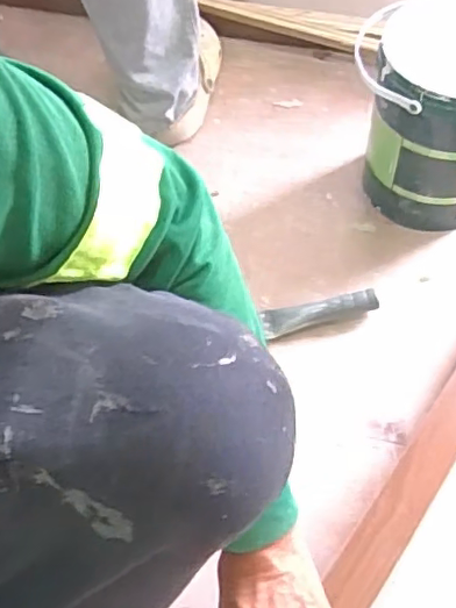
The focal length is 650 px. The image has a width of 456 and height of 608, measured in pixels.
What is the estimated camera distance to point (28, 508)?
28.0 centimetres

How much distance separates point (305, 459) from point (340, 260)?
24.0 cm

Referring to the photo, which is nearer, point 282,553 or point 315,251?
point 282,553

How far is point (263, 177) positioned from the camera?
0.845 metres

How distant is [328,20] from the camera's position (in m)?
0.917

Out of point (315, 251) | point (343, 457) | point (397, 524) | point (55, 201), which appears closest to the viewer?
point (55, 201)

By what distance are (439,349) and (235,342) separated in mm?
452

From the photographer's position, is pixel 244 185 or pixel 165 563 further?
pixel 244 185

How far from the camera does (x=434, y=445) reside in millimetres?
603

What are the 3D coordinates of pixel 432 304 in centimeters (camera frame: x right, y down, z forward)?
(23.1, 0.0, 72.6)

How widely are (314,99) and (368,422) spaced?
474 millimetres

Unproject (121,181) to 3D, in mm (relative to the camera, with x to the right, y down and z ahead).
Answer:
(-55, -64, 343)

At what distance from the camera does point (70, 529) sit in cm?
28.4

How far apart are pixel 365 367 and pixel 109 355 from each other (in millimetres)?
460

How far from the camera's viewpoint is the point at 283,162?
0.856 m

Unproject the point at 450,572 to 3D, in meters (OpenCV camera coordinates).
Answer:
(0.201, 0.242, 0.589)

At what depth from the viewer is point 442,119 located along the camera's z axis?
62.7cm

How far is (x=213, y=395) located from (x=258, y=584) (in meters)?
0.259

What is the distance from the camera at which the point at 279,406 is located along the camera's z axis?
12.44 inches

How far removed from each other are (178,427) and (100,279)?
0.368ft

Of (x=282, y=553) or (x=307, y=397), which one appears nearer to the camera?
(x=282, y=553)

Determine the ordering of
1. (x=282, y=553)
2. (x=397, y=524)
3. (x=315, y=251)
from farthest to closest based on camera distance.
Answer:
(x=315, y=251) > (x=397, y=524) > (x=282, y=553)

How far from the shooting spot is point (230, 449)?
0.278 meters
